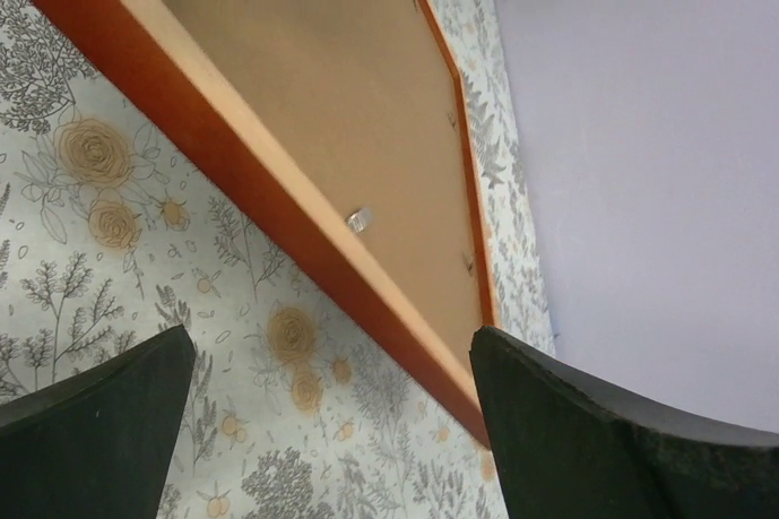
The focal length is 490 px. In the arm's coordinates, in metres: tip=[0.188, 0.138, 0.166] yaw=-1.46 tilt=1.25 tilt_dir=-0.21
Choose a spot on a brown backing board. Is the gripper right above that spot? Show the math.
Brown backing board: at (126, 33)
Spot straight below the gripper: (124, 364)
Gap right in the picture: about -0.070 m
Gap up in the picture: about 0.064 m
Picture right, in the arm's axes = (cos(yaw), sin(yaw)) = (cos(-1.46), sin(-1.46)) = (0.111, -0.994)
Picture up, in the arm's axes = (-sin(yaw), cos(yaw)) = (0.994, 0.111)
Move = gap right * picture right + gap up * picture up = -0.070 * (0.111, -0.994) + 0.064 * (0.994, 0.111) = (0.056, 0.077) m
Goal = tip + move = (0.188, 0.138) + (0.056, 0.077) = (0.244, 0.215) m
Length of the move = sqrt(0.056^2 + 0.077^2) = 0.095 m
Lined up (within 0.02 m)? 0.095 >= 0.02, so no
